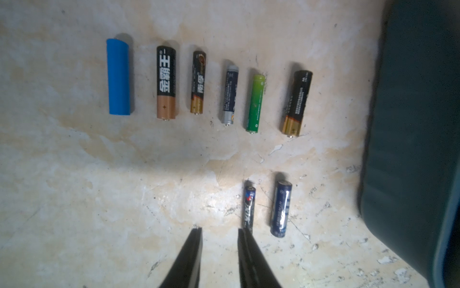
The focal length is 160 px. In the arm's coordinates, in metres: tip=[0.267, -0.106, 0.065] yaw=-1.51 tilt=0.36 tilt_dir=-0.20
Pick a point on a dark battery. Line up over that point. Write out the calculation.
Dark battery: at (198, 66)
Where the gripper would land: (219, 195)
Error right in the picture ~ -0.015 m
Error up in the picture ~ 0.101 m
Picture right, in the arm's axes = (cos(yaw), sin(yaw)) = (cos(-1.51), sin(-1.51)) = (0.061, -0.998)
Picture up, in the arm's axes = (-sin(yaw), cos(yaw)) = (0.998, 0.061)
Move = error right * picture right + error up * picture up = -0.015 * (0.061, -0.998) + 0.101 * (0.998, 0.061) = (0.100, 0.021) m
Target = tip + move = (0.267, -0.106) + (0.100, 0.021) = (0.367, -0.085) m
Distance to move = sqrt(0.100**2 + 0.021**2) = 0.102 m
Already lined up (within 0.02 m)? 0.102 >= 0.02, so no
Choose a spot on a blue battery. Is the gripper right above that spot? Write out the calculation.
Blue battery: at (117, 47)
Where the gripper would land: (219, 195)
Error right in the picture ~ -0.071 m
Error up in the picture ~ 0.111 m
Picture right, in the arm's axes = (cos(yaw), sin(yaw)) = (cos(-1.51), sin(-1.51)) = (0.061, -0.998)
Picture up, in the arm's axes = (-sin(yaw), cos(yaw)) = (0.998, 0.061)
Move = error right * picture right + error up * picture up = -0.071 * (0.061, -0.998) + 0.111 * (0.998, 0.061) = (0.106, 0.078) m
Target = tip + move = (0.267, -0.106) + (0.106, 0.078) = (0.373, -0.028) m
Distance to move = sqrt(0.106**2 + 0.078**2) = 0.132 m
Lined up (within 0.02 m)? 0.132 >= 0.02, so no
